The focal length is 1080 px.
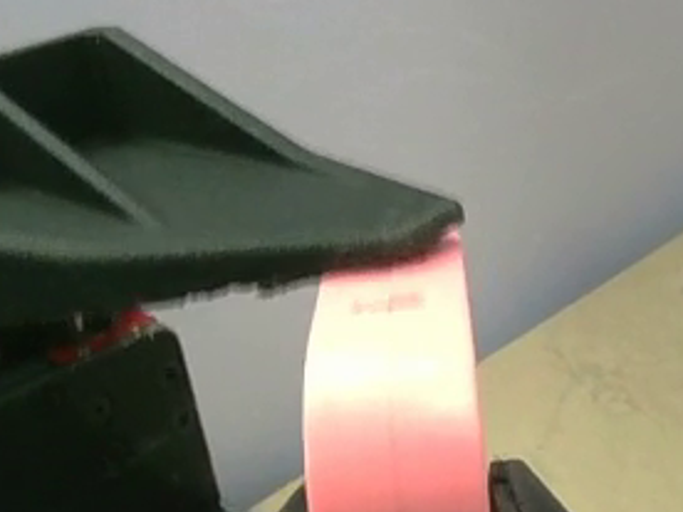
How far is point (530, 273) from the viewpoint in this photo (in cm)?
77.5

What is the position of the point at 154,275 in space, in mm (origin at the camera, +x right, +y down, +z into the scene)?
(-21, 2, 126)

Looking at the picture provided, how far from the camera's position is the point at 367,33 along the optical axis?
66.8cm

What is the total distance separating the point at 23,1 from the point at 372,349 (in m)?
0.559

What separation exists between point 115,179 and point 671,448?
21.08 inches

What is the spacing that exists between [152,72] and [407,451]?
3.38 inches

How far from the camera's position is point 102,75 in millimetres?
172

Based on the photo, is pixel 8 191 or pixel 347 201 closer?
pixel 347 201

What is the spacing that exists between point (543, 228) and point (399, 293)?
0.661 m

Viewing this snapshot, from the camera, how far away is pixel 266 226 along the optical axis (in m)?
0.130

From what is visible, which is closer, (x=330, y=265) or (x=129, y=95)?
(x=330, y=265)

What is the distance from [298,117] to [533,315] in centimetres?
24.1

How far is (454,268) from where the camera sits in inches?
4.76

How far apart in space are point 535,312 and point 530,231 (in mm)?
69

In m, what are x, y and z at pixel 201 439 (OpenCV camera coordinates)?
(-0.026, 0.034, 0.204)

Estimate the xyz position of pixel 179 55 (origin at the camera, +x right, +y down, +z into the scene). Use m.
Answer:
(-0.094, -0.118, 0.648)

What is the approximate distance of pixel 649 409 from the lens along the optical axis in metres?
0.654

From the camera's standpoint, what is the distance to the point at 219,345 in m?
0.745

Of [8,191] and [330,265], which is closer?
[330,265]

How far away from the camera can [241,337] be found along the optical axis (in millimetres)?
746

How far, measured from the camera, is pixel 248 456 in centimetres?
78.7
